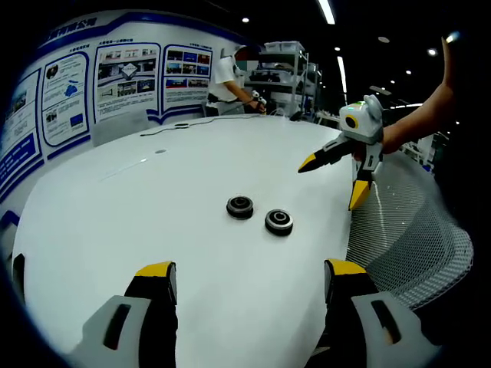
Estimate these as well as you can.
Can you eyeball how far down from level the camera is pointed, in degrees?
30 degrees
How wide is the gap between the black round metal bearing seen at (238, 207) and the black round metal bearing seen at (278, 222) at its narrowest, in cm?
3 cm
